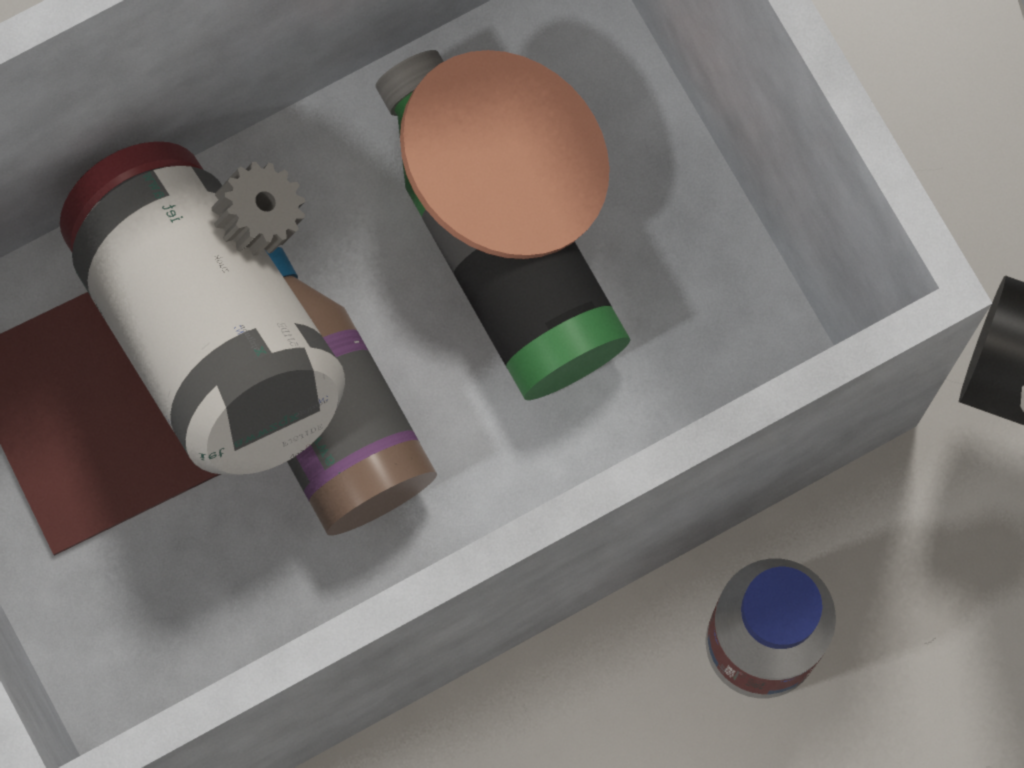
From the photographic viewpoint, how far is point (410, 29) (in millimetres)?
1435

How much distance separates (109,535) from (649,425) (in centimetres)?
22.7

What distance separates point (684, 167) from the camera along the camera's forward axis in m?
1.441

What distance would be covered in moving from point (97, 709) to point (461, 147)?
27.2cm

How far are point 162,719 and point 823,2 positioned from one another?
471 millimetres

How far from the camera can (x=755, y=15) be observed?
1.259 metres

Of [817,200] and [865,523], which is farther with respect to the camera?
[865,523]

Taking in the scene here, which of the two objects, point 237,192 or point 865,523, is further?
point 865,523

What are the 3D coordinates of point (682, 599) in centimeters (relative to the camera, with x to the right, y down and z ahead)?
(7.0, 8.8, 140.6)

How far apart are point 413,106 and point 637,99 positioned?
4.55 inches

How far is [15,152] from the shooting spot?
4.327 ft

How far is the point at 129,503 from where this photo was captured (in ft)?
4.615

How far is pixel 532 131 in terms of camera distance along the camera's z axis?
1.397m

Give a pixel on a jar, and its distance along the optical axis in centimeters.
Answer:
(199,312), 130.8 centimeters

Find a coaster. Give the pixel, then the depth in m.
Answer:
(504, 154), 1.388 m

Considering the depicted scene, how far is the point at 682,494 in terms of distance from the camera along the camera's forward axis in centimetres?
124.5

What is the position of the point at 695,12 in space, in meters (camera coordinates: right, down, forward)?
(0.072, -0.147, 1.352)

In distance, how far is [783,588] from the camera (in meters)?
1.303

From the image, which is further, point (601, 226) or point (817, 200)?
point (601, 226)
